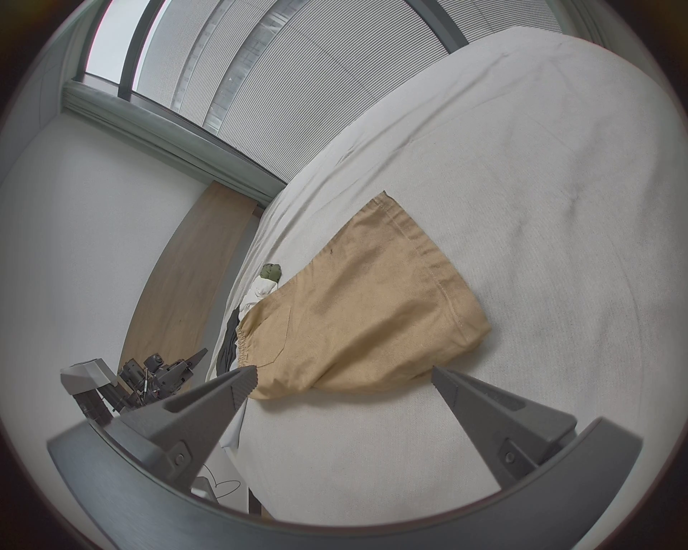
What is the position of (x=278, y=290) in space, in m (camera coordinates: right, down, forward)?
(-0.141, 0.032, 0.395)

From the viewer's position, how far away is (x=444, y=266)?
17.2 centimetres

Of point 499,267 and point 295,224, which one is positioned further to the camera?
point 295,224

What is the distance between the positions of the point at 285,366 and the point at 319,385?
0.215 feet

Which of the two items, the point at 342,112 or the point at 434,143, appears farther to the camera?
the point at 342,112

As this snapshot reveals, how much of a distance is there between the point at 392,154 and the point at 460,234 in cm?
27.7

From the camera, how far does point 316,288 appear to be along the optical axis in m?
0.297

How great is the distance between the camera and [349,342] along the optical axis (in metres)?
0.191

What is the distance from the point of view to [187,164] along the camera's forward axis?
934mm

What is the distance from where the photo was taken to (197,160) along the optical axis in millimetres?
916

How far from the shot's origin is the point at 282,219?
788 millimetres

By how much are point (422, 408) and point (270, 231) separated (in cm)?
87.9

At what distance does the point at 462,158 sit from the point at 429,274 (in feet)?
0.641

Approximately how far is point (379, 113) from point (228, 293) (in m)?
1.189

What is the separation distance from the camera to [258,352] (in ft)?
1.076

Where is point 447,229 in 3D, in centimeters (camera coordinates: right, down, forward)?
(12.3, -5.5, 19.9)

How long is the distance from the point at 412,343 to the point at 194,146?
150.1cm

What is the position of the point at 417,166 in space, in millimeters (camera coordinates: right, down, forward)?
(129, -191, 282)

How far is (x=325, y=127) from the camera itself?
915 millimetres

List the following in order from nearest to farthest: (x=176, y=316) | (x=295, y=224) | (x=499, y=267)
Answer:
(x=499, y=267) → (x=295, y=224) → (x=176, y=316)

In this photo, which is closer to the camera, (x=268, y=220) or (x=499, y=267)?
(x=499, y=267)

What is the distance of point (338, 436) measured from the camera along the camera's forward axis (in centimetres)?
19.1

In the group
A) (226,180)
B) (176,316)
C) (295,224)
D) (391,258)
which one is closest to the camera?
(391,258)
